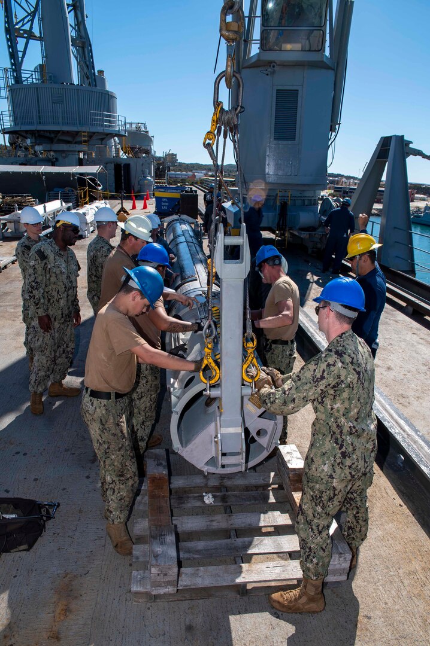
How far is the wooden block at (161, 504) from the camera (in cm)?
287.7
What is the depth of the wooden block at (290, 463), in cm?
325.0
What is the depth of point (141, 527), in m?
2.793
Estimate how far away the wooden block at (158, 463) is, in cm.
316.6
